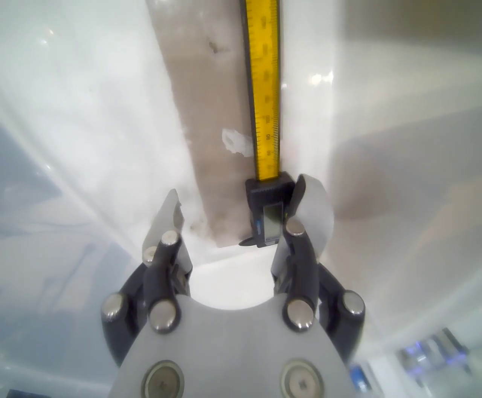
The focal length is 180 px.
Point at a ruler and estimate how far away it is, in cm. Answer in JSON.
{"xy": [261, 26], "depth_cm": 7.1}
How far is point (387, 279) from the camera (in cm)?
11.5
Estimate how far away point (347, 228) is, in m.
0.178
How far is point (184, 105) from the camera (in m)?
0.094
